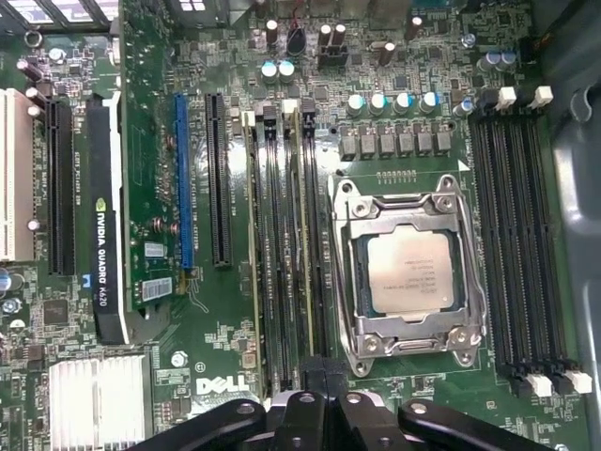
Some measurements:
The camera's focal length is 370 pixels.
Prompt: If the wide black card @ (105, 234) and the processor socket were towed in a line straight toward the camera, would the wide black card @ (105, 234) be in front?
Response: yes

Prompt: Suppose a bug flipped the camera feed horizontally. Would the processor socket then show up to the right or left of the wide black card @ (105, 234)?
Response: left

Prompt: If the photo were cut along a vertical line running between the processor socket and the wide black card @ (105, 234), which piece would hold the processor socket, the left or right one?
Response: right

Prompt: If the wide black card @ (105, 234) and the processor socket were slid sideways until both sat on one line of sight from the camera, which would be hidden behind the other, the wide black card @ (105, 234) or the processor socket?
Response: the processor socket

